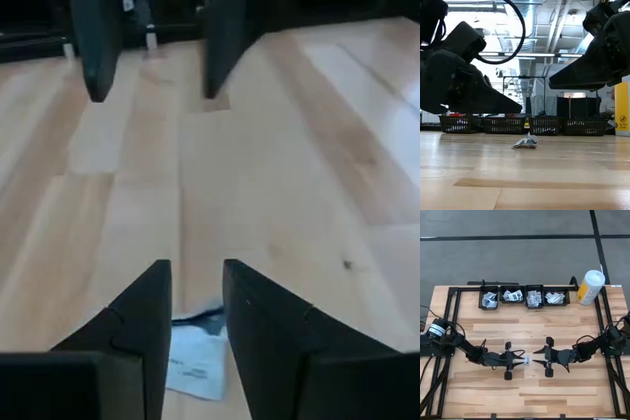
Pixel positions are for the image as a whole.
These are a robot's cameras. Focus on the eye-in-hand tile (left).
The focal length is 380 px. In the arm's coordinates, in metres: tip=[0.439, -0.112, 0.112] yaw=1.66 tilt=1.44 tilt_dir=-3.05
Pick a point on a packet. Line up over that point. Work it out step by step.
Packet: at (196, 357)
Going straight down, the gripper lands at: (205, 398)
Offset right in the picture ~ -0.003 m
Offset up in the picture ~ 0.015 m
Picture right, in the arm's axes = (cos(yaw), sin(yaw)) = (cos(1.66), sin(1.66)) = (-0.089, 0.996)
Picture up, in the arm's axes = (-sin(yaw), cos(yaw)) = (-0.996, -0.089)
Move = offset right * picture right + offset up * picture up = -0.003 * (-0.089, 0.996) + 0.015 * (-0.996, -0.089) = (-0.015, -0.004) m
Goal = tip + move = (0.439, -0.112) + (-0.015, -0.004) = (0.424, -0.116) m
Length of the move = sqrt((-0.015)**2 + (-0.004)**2) = 0.016 m
Lined up before the move (within 0.02 m)? 0.016 < 0.02, so yes
